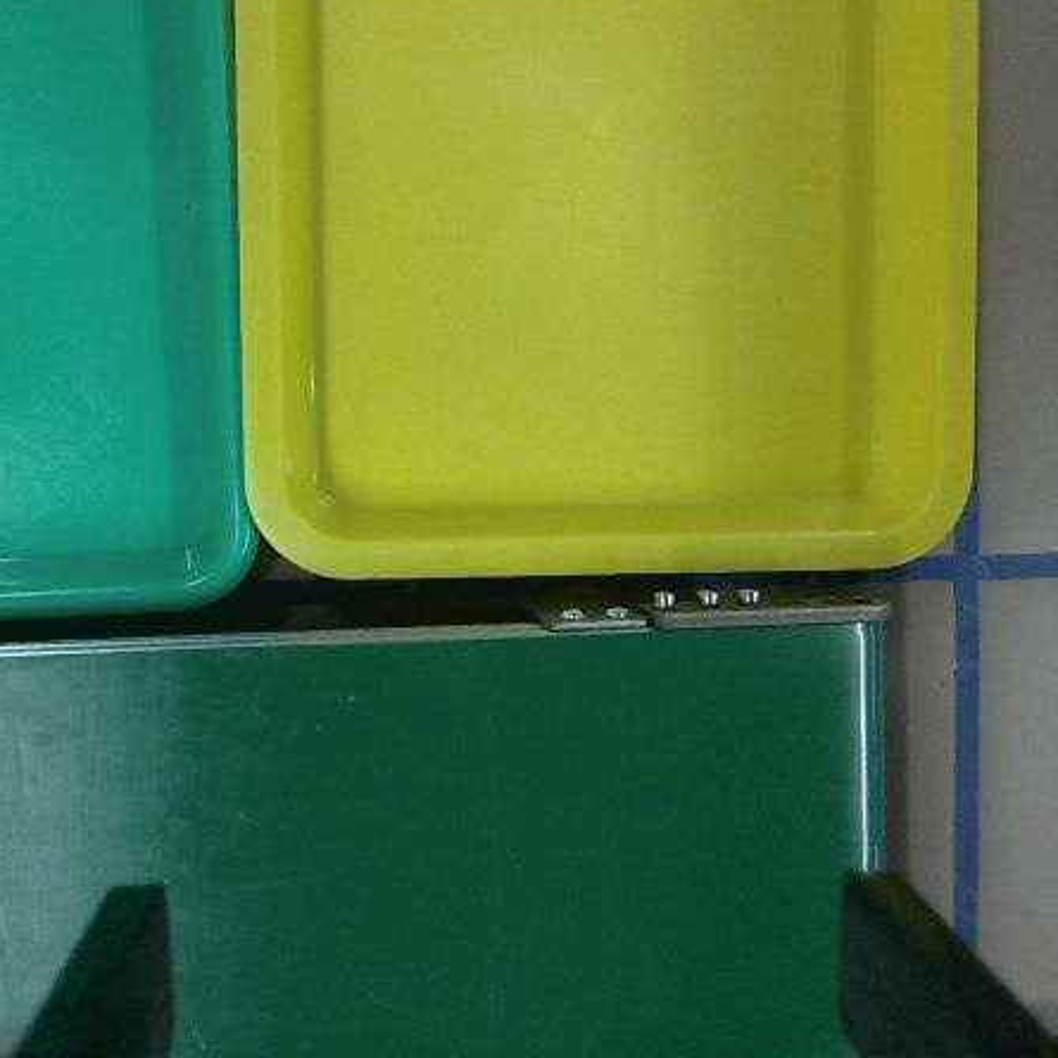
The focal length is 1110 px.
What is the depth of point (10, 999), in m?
0.355
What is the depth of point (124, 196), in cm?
41.0
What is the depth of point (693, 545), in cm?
40.0
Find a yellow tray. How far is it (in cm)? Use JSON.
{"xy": [602, 246], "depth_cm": 42.0}
